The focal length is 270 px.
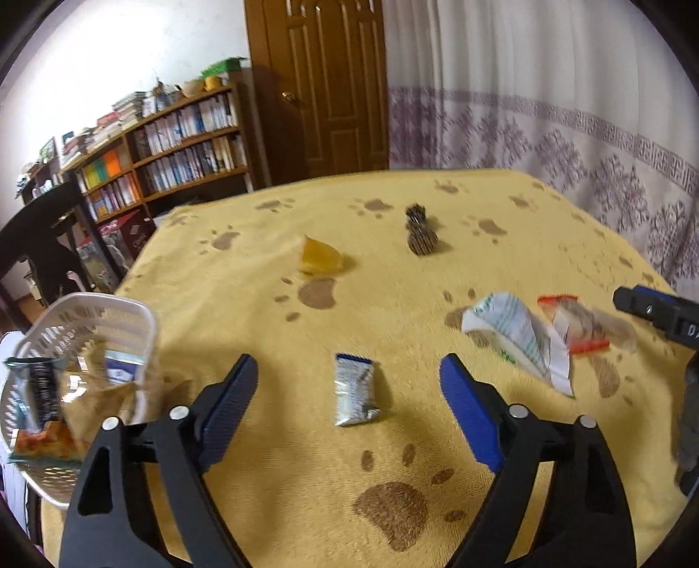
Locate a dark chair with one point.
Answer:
(39, 245)

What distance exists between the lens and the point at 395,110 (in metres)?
1.221

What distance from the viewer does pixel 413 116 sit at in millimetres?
1155

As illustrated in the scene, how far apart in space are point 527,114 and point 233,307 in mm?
807

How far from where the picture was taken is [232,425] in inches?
3.07

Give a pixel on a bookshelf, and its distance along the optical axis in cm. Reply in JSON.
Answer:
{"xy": [175, 144], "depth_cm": 122.5}

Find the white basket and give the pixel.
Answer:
(92, 332)

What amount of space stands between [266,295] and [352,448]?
162mm

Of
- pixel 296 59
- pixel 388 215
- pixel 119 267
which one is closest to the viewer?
pixel 388 215

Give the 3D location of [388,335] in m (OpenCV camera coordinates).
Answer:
(0.032, 0.039, 0.208)

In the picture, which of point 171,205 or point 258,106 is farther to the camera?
point 171,205

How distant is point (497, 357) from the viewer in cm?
17.9

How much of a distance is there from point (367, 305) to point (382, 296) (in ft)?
0.060

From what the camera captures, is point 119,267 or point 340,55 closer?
point 340,55

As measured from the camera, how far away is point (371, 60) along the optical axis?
1205 millimetres

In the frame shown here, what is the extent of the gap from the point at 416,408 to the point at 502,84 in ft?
3.305

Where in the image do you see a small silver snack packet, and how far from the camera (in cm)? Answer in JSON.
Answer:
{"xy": [355, 390], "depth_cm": 16.0}

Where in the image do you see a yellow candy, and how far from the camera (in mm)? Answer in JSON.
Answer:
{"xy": [321, 260], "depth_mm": 259}

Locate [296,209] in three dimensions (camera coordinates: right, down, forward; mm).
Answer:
(-76, -114, 388)

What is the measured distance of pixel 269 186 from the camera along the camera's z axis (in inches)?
64.68

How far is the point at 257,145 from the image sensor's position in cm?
144.4

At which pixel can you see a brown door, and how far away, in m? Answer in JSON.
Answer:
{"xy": [323, 83], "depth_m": 1.283}

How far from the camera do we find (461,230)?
0.318m
